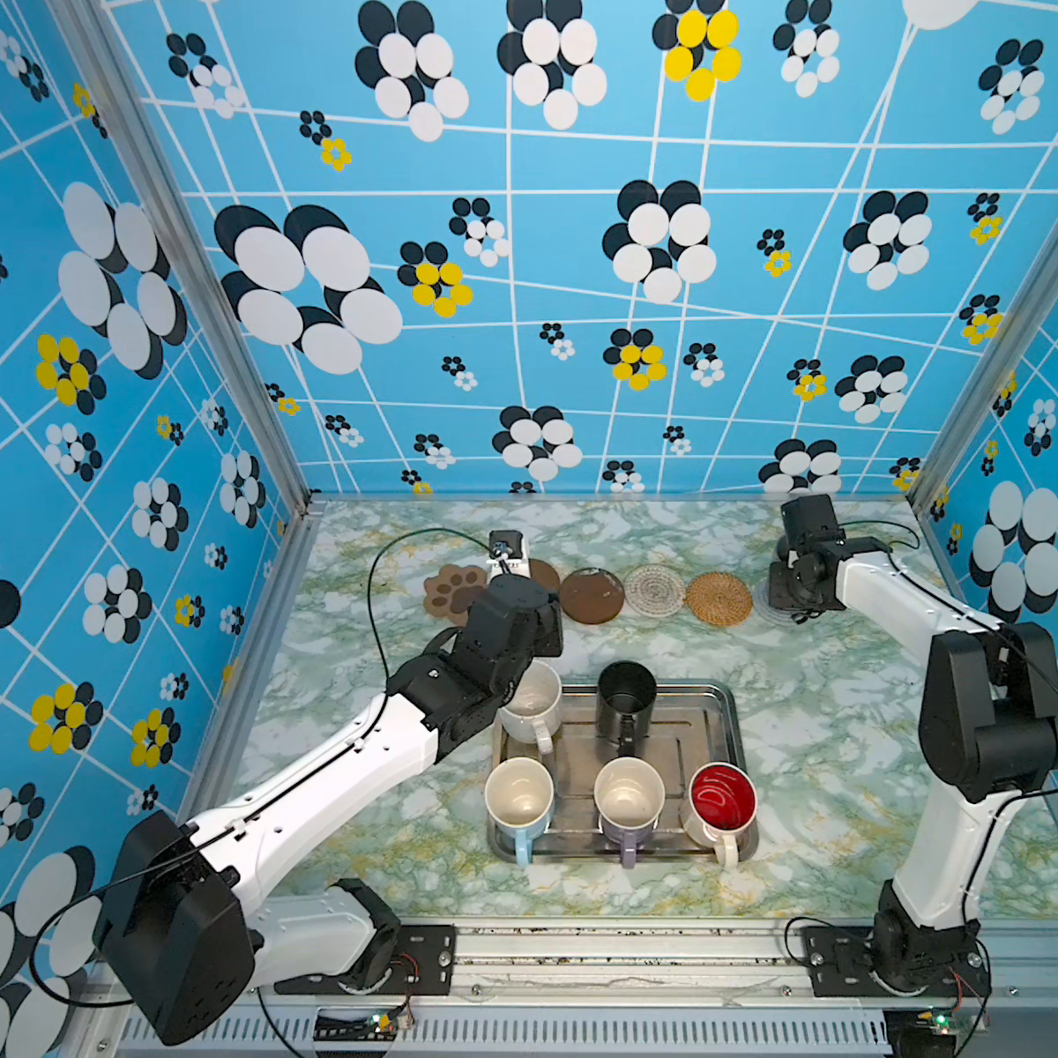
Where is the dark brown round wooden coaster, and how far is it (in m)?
(543, 575), 1.112 m
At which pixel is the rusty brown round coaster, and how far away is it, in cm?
(592, 594), 108.9 cm
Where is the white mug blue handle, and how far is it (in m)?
(519, 793), 0.861 m
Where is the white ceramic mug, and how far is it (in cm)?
(538, 702), 95.0 cm
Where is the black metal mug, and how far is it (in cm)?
(627, 690), 91.8 cm
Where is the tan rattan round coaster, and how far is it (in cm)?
(718, 599), 108.0 cm
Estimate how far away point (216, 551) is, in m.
1.007
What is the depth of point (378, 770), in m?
0.501
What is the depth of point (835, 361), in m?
1.049
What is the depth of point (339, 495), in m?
1.268
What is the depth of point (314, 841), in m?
0.472
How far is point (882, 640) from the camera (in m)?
1.031
